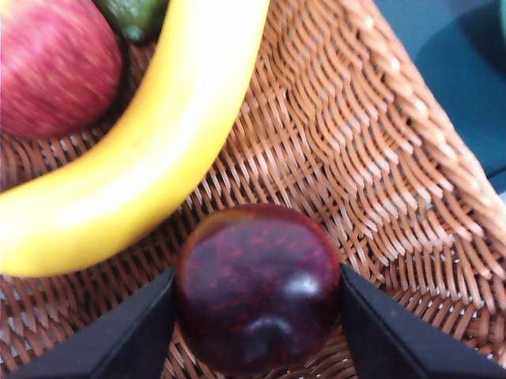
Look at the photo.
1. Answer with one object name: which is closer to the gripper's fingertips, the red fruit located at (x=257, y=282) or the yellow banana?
The red fruit
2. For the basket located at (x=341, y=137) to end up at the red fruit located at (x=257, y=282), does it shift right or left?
Left
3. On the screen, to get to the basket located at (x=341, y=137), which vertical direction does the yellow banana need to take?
Up
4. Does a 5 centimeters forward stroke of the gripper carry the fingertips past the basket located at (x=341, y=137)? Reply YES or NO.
NO
